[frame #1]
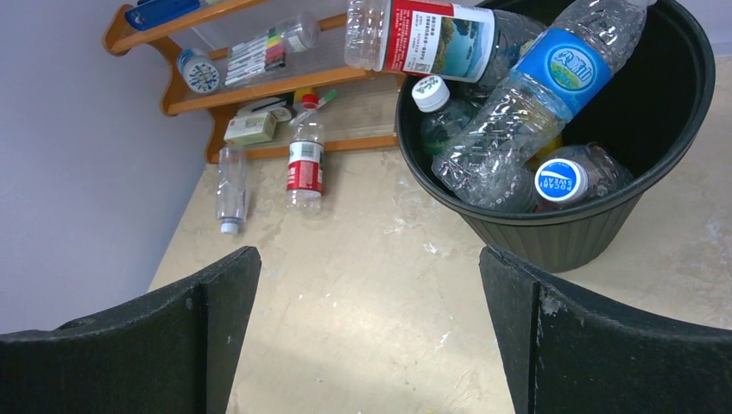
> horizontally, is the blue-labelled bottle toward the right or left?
right
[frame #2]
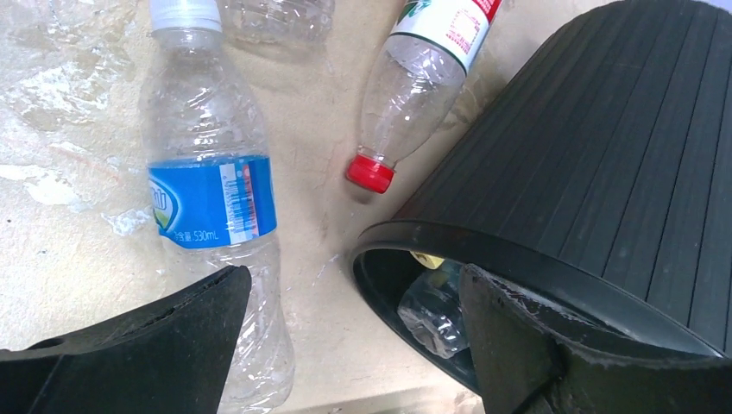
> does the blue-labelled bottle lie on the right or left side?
left
